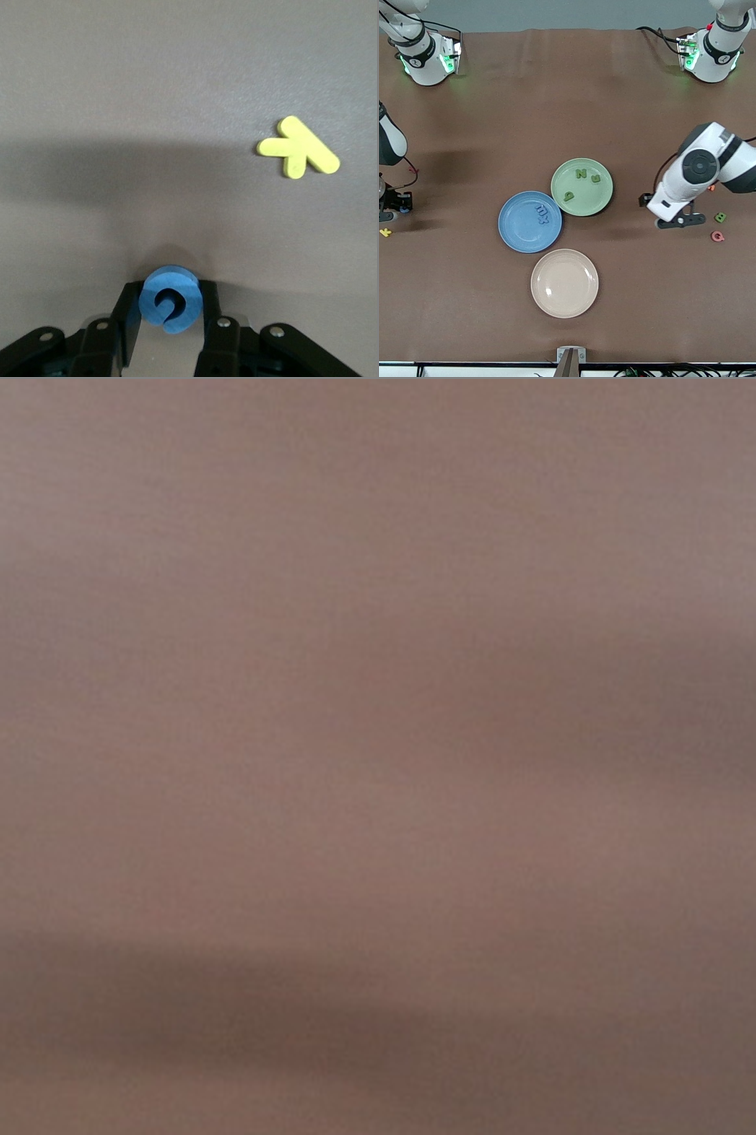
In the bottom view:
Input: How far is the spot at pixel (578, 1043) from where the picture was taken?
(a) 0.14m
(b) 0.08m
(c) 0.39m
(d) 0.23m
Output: d
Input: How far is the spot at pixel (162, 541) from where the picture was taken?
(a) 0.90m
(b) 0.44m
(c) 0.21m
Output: c
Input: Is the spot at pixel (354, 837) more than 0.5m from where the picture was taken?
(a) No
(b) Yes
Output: a
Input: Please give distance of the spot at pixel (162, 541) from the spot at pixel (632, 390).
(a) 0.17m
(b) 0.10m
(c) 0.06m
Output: b
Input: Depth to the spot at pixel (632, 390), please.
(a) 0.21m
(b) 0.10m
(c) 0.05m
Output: a
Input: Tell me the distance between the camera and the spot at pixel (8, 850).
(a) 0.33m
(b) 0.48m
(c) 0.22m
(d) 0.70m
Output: c
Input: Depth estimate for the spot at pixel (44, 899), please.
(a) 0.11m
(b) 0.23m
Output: b
